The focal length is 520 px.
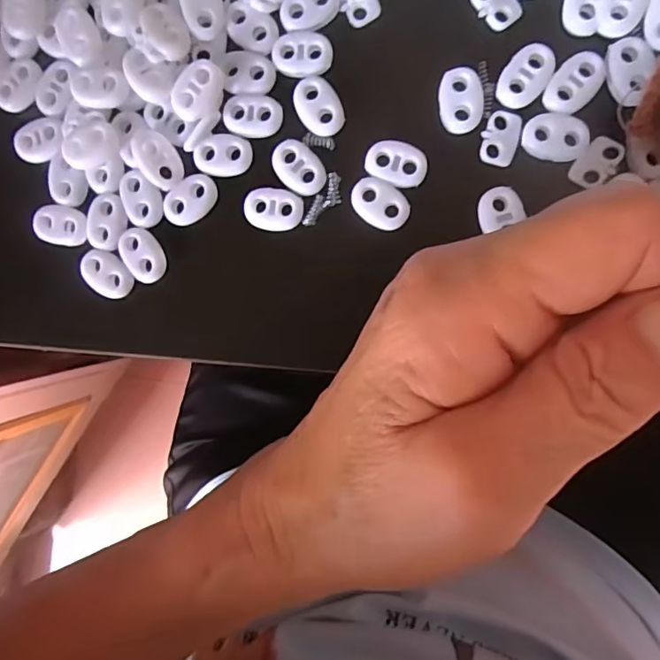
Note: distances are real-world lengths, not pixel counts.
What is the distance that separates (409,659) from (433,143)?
219mm

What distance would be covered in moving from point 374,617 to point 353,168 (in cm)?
20.0

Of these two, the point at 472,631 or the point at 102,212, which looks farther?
the point at 472,631

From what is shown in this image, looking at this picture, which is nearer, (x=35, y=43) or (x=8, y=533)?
(x=35, y=43)

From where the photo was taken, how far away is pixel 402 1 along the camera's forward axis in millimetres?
195

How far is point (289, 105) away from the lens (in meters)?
0.20

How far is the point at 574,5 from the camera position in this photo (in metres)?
0.18

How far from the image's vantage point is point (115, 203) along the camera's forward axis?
20.6 cm

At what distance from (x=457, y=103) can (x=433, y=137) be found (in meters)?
0.01

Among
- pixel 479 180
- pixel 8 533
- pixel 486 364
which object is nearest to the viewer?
pixel 486 364

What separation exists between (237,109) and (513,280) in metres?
0.14

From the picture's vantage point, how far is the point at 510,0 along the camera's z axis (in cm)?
18.7

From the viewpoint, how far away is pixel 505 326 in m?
0.10

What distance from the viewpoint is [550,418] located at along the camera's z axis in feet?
0.32

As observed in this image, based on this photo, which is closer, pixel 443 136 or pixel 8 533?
pixel 443 136

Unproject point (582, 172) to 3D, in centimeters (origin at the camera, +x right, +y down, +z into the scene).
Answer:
(9.1, -5.7, 18.7)

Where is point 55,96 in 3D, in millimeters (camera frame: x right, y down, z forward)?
(-110, -93, 208)

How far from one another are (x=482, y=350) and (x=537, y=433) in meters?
0.02

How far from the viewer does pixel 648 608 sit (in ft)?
1.05

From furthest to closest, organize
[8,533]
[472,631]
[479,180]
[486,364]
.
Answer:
1. [8,533]
2. [472,631]
3. [479,180]
4. [486,364]

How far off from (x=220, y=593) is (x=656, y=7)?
0.750ft

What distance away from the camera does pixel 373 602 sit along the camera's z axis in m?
0.24

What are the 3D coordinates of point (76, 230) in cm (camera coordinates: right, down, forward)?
(-10.2, -4.0, 20.9)
